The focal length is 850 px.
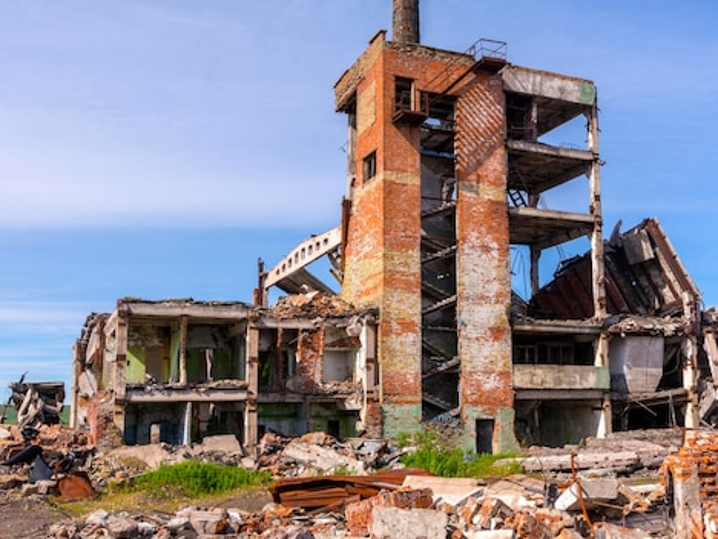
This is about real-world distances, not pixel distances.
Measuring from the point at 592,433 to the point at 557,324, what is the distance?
4278 millimetres

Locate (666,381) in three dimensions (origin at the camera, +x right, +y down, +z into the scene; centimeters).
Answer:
(1228, 447, 3387)

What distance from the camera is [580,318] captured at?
33610 mm

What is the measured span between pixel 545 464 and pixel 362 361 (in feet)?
24.6

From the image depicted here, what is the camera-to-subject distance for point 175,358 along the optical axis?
31742mm

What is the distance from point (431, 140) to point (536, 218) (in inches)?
194

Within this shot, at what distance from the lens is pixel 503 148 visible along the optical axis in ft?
101

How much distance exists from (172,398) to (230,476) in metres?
4.99

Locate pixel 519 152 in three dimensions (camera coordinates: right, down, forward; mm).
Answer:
(6014, -4374, 31659)

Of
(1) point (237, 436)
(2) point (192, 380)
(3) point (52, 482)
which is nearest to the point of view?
(3) point (52, 482)

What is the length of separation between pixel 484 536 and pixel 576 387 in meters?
17.8

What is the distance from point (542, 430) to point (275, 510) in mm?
19136

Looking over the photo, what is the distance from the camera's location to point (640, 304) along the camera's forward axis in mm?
34777

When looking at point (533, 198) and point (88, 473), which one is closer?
point (88, 473)

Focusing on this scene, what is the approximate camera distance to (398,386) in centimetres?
2813

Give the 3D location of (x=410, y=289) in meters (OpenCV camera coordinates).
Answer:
(1.75, 0.68, 28.84)

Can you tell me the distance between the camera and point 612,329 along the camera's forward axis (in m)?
31.6

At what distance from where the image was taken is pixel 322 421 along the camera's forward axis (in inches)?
1167

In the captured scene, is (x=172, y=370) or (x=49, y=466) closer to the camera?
(x=49, y=466)

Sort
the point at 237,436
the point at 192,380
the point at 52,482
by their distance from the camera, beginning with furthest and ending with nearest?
the point at 192,380 > the point at 237,436 > the point at 52,482

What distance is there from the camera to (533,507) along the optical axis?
14.9 metres

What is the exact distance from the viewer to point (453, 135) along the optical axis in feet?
102

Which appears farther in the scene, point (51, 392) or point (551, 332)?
point (51, 392)
